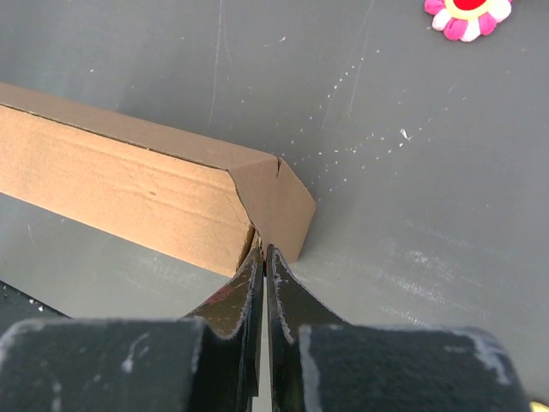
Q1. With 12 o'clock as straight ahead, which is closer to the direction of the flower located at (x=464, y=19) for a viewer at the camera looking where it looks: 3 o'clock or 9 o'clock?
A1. 3 o'clock

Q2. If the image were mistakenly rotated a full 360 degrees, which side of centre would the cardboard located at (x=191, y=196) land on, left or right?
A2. left

